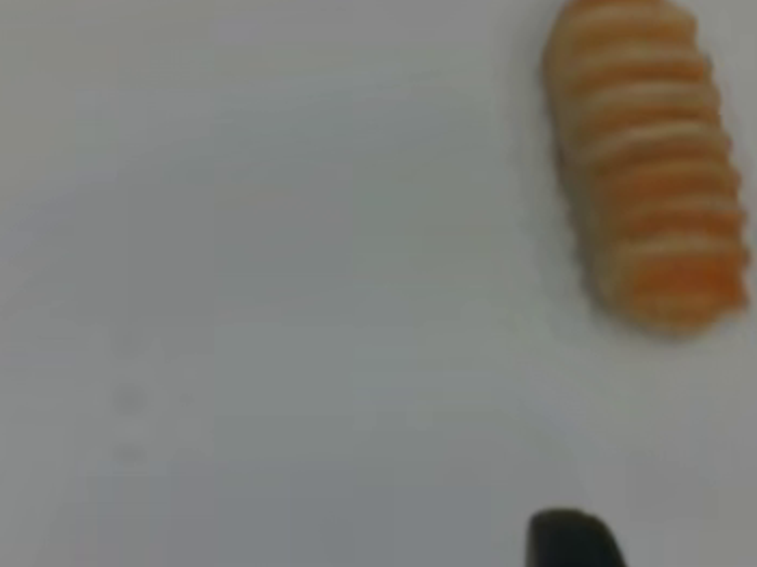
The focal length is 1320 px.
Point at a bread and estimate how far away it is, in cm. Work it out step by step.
Location: (645, 156)
Edges: (561, 178), (730, 139)
Span in the image = sqrt((730 - 561)^2 + (178 - 139)^2) = 173 px
True span: about 6.5 cm
Depth = focal length * true span / span in the image = 1320 * 6.5 / 173 = 49.6 cm
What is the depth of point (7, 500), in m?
0.50
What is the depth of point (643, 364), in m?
0.51
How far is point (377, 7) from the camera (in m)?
0.57
